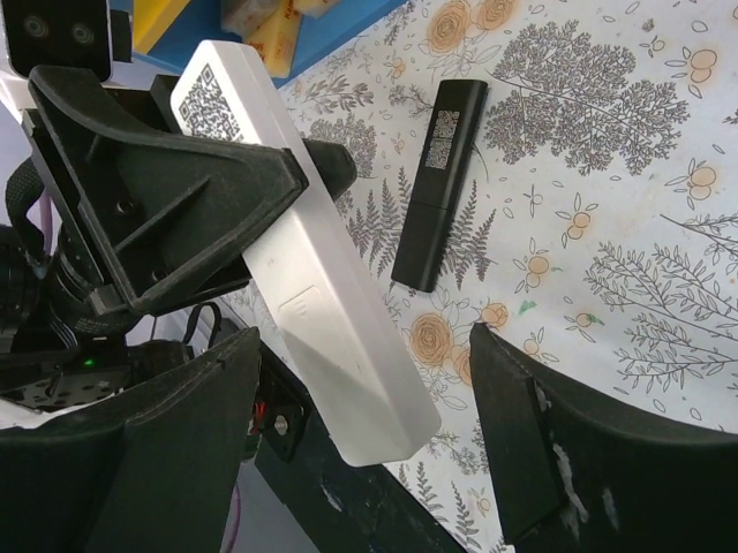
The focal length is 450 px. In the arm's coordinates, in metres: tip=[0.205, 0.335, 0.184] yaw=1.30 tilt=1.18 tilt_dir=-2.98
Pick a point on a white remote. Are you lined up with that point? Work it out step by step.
White remote: at (360, 375)
Where the gripper would land if lowered straight down: (365, 339)
Gap right in the image ≈ 0.001 m
Gap up in the image ≈ -0.011 m
Image right, in the arm's axes = (cos(yaw), sin(yaw)) = (cos(1.30), sin(1.30)) = (0.267, 0.964)
Image up, in the arm's axes = (-sin(yaw), cos(yaw)) = (-0.964, 0.267)
Move = gap right × image right + gap up × image up = 0.001 × (0.267, 0.964) + (-0.011) × (-0.964, 0.267) = (0.011, -0.002) m
Target = tip + move = (0.205, 0.335) + (0.011, -0.002) = (0.216, 0.333) m
Distance to move = √(0.011² + (-0.002)²) = 0.011 m
Lined up (within 0.02 m)? 0.011 < 0.02, so yes
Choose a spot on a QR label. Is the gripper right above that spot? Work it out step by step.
QR label: at (205, 112)
Where the gripper would land if lowered straight down: (365, 339)
Gap right in the image ≈ -0.033 m
Gap up in the image ≈ 0.076 m
Image right, in the arm's axes = (cos(yaw), sin(yaw)) = (cos(1.30), sin(1.30)) = (0.267, 0.964)
Image up, in the arm's axes = (-sin(yaw), cos(yaw)) = (-0.964, 0.267)
Move = gap right × image right + gap up × image up = -0.033 × (0.267, 0.964) + 0.076 × (-0.964, 0.267) = (-0.082, -0.012) m
Target = tip + move = (0.205, 0.335) + (-0.082, -0.012) = (0.123, 0.323) m
Distance to move = √((-0.082)² + (-0.012)²) = 0.083 m
Lined up (within 0.02 m)? 0.083 ≥ 0.02, so no
